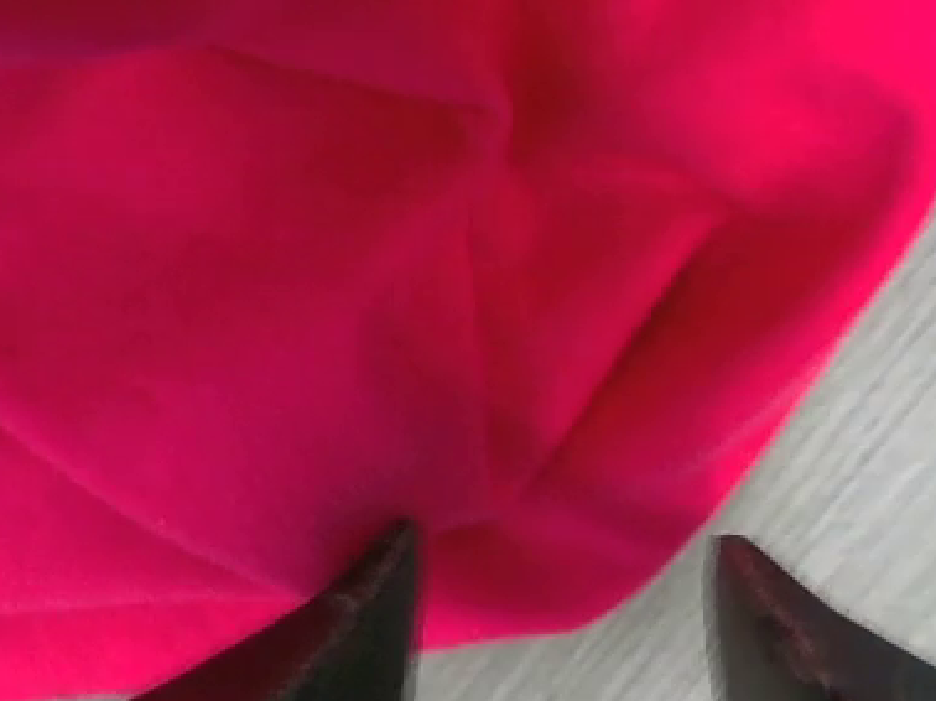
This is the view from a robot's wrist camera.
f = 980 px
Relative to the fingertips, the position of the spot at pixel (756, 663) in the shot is lower.
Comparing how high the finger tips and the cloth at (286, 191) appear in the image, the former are lower.
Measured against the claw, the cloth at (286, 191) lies left.
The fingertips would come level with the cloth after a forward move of 22 mm.
